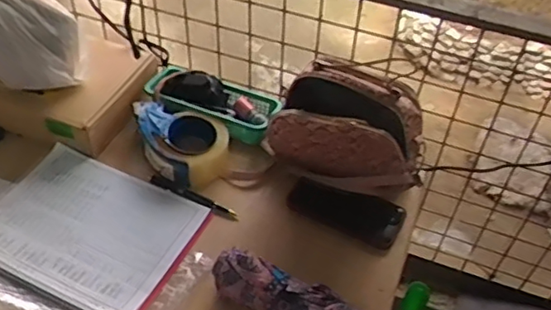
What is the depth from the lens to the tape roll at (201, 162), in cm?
90.9
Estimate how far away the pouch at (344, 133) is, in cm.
88.2
